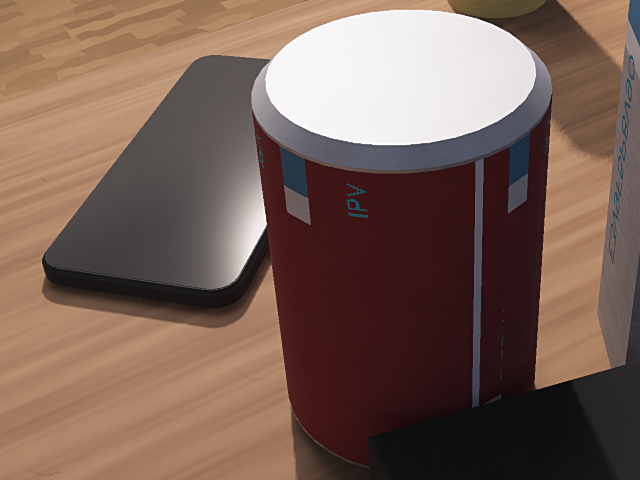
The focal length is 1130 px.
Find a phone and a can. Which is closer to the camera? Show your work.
Phone: pixel (177, 199), depth ≈ 41.7 cm
Can: pixel (403, 218), depth ≈ 25.8 cm
Depths: 25.8 < 41.7
Answer: can
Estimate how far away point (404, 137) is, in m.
0.253
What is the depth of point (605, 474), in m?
0.276
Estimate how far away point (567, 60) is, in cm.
49.4
